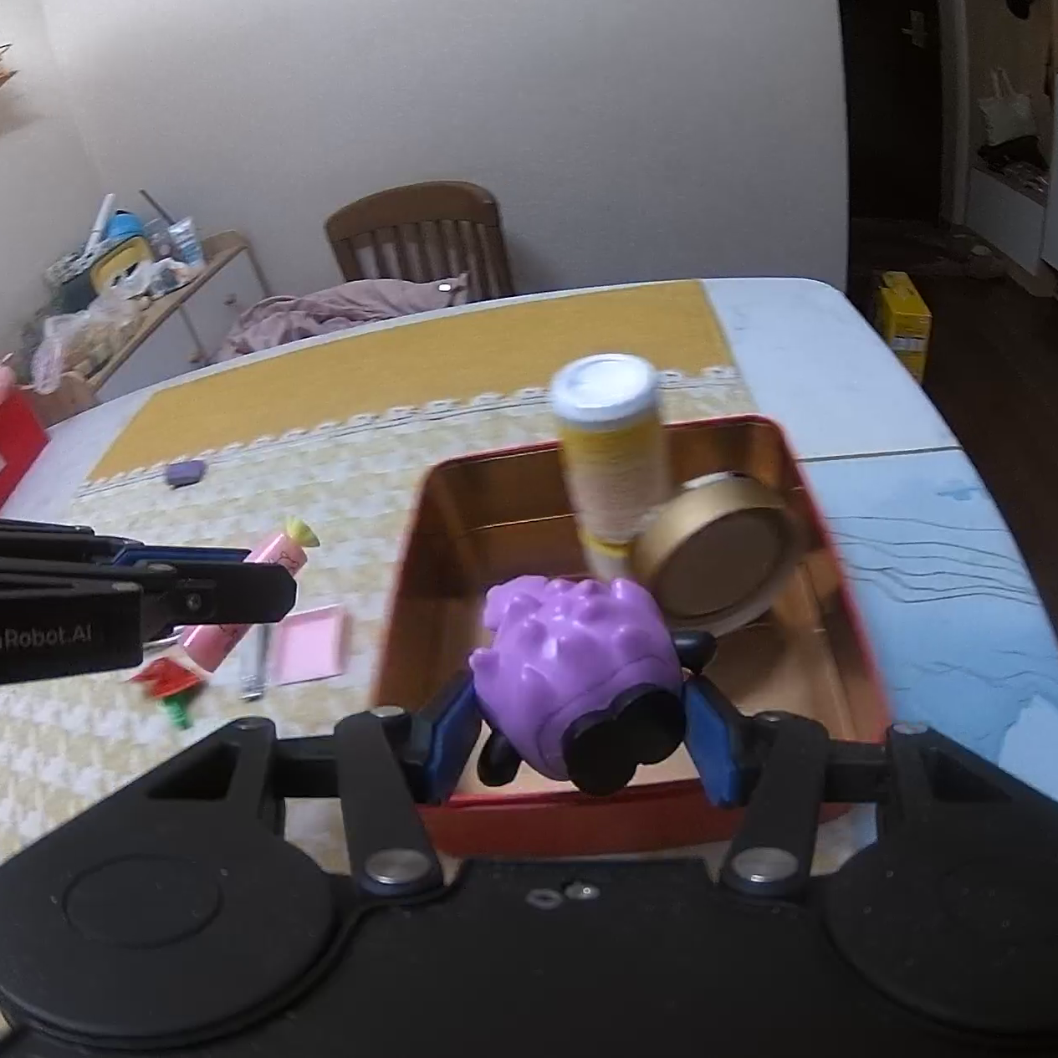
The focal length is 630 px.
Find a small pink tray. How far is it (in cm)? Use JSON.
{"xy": [306, 644], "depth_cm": 32.5}
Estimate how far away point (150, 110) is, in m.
0.85
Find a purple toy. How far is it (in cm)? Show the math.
Pixel: (576, 678)
Edge pixels: (474, 684), (681, 684)
Span in pixels = 681 - 474 = 207 px
True span ~ 4.4 cm
Distance = focal length * true span / span in pixels = 630 * 4.4 / 207 = 13.4 cm
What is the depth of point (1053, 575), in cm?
108.4
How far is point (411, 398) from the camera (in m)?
0.49
